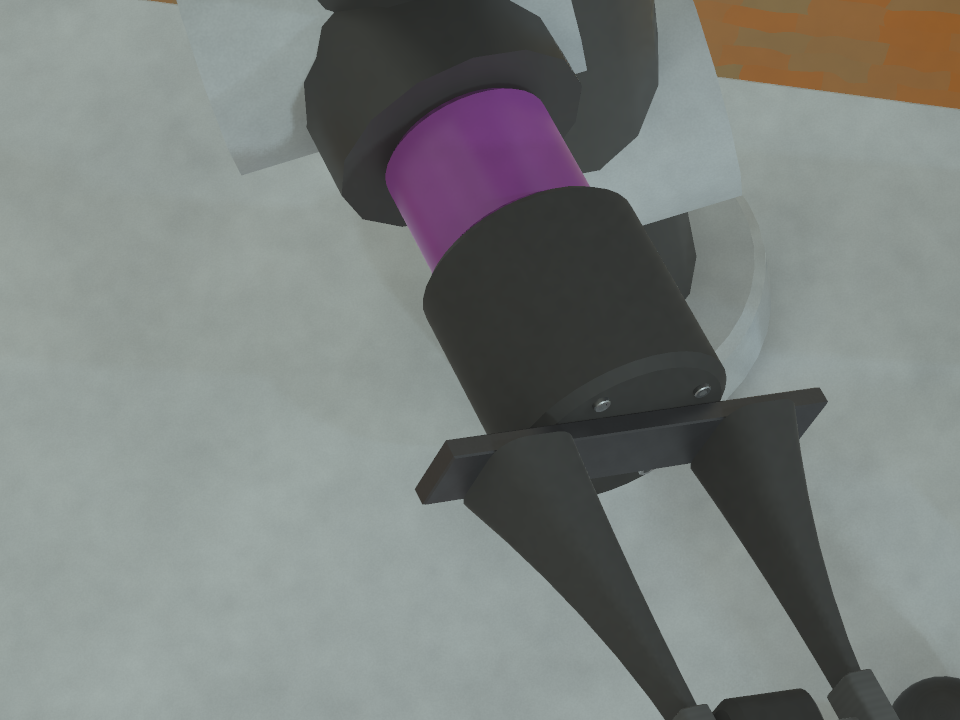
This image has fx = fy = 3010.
The real-world distance between the point at (268,242) and the point at (671,266) is approximately 20 centimeters.
Comparing the point at (748,307) and the point at (714,55), the smaller distance from the camera belongs to the point at (748,307).
From the viewpoint of this photo, the point at (303,108) is 87 centimeters away.
The range from the camera to the point at (671,266) is 115 centimeters.
Of the point at (268,242) and the point at (656,66), the shallower in depth is the point at (656,66).
Relative to the camera, the point at (679,635) sits at a depth of 115 centimeters.
The distance separating the point at (679,635) and the point at (303,108) is roughly 35 centimeters.
